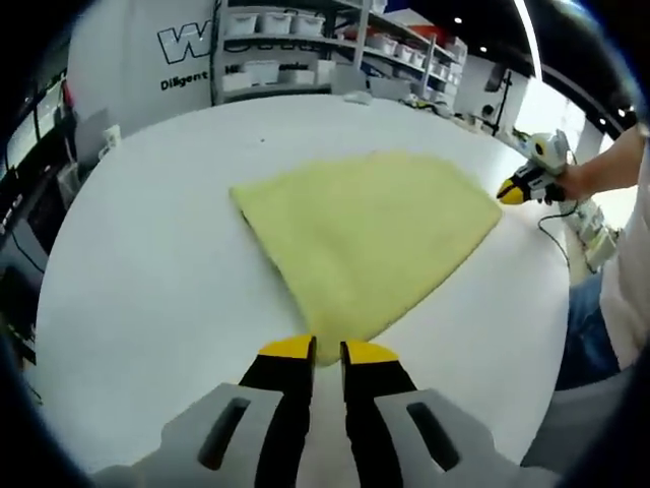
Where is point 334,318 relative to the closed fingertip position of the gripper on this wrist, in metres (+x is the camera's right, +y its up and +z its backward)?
(0.006, -0.003, -0.024)

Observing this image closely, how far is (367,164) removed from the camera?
325mm

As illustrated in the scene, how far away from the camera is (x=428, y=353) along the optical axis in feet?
0.443

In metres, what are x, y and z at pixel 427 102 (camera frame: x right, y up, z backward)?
(0.637, 0.922, -1.080)

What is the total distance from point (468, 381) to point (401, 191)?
0.800 ft

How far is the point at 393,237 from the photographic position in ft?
0.704

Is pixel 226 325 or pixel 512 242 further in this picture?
pixel 512 242

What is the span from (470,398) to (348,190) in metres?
0.257

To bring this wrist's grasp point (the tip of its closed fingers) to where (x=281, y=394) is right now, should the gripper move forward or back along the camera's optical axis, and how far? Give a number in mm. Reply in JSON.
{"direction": "back", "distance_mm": 70}

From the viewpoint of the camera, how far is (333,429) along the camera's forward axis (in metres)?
0.095

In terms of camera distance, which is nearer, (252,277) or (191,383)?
(191,383)

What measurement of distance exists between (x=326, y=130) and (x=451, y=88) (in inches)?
193.26

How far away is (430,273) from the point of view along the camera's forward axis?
18.8 centimetres

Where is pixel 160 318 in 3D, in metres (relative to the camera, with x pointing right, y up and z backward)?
(-0.134, -0.060, -0.125)

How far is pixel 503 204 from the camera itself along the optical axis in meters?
0.328

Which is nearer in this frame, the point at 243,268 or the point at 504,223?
the point at 243,268

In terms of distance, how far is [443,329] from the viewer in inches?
5.85

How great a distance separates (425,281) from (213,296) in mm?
180

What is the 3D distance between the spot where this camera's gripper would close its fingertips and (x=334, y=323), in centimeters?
2.2

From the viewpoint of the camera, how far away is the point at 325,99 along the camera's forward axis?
81.6cm

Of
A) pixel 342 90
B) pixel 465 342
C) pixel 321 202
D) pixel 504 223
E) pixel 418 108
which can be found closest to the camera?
pixel 465 342

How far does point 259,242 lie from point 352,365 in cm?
14.3

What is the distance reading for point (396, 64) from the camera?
2597 millimetres

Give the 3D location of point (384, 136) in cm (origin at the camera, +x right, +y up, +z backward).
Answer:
(13.3, 25.9, -46.6)

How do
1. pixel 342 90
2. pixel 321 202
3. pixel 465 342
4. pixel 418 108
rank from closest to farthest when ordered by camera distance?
pixel 465 342
pixel 321 202
pixel 418 108
pixel 342 90

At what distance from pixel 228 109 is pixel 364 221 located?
72.3 cm

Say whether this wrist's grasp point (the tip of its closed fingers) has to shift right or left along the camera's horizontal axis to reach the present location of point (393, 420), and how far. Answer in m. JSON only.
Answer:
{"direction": "right", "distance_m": 0.022}
